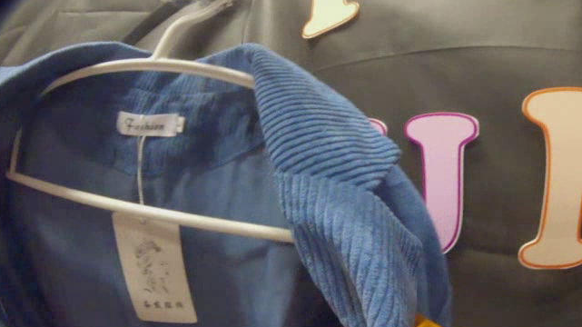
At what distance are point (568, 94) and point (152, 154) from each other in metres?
0.464

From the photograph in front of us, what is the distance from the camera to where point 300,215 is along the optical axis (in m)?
0.116

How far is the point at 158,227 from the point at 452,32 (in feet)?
1.715

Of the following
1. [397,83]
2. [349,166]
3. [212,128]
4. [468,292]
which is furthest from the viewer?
[397,83]

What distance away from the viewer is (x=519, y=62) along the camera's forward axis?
0.318m

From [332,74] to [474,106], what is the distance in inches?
12.34

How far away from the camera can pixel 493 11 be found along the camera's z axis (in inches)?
13.94

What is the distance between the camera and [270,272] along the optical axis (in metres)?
0.166

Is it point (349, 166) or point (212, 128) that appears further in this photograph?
point (212, 128)

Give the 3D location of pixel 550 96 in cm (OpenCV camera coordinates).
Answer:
(33.1, -11.9, 26.3)

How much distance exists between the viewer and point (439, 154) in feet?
1.386

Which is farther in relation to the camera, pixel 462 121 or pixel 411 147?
pixel 411 147

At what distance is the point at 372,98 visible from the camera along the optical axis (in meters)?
0.519

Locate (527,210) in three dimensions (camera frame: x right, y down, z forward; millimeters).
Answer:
(335, 71, 309)

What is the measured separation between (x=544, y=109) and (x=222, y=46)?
31.66 inches

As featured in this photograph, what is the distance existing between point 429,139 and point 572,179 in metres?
0.242

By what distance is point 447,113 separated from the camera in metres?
0.408

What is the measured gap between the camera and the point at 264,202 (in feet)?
0.553

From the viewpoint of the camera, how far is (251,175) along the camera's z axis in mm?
176

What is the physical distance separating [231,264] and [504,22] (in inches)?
21.24

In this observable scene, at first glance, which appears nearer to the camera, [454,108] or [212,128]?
[212,128]

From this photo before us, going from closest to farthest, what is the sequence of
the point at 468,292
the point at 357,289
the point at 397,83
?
the point at 357,289
the point at 468,292
the point at 397,83

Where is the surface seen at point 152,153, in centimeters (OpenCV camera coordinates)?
(-9.4, -1.0, 17.9)
